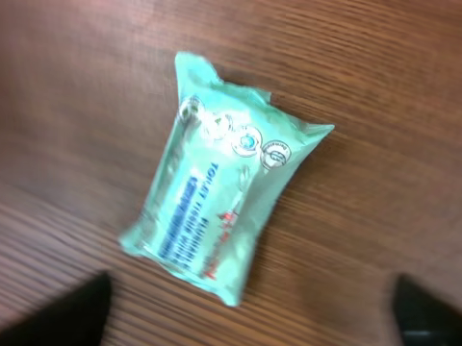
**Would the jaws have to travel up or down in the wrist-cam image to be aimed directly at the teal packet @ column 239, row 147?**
Up.

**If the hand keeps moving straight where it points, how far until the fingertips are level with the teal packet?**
Approx. 2.5in.

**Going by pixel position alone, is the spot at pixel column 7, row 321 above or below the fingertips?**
Below.

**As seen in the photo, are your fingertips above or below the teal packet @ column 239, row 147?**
Below.

